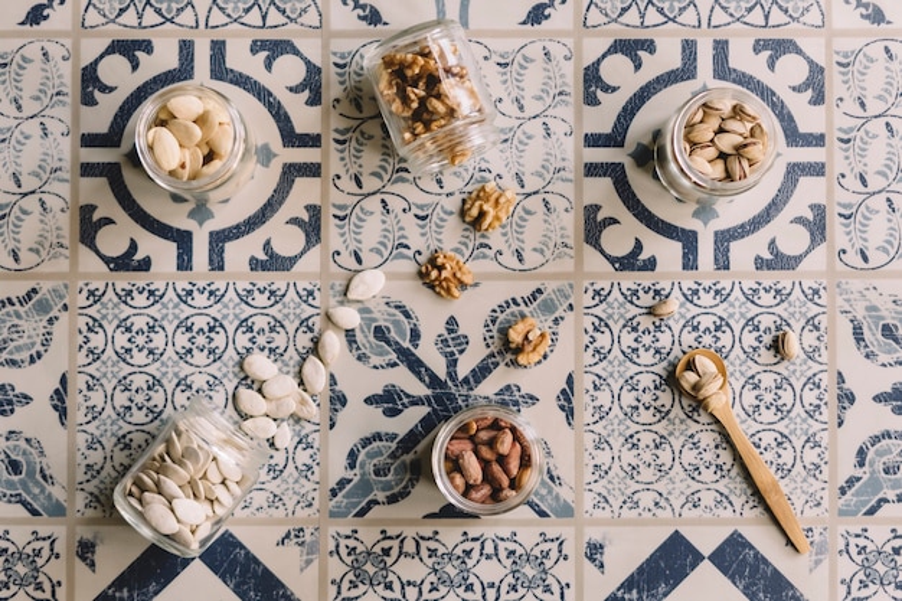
Q1. How long is the glass jar seen at <190, 479> in actual size, in cm?
A1. About 8.3 cm

Q2. Looking at the glass jar seen at <190, 479>, how wide is it, in cm?
A2. About 5.8 cm

Q3. Distance from the wooden spoon seen at <747, 451> to the glass jar seen at <190, 479>, in cm?
A3. About 31.8 cm

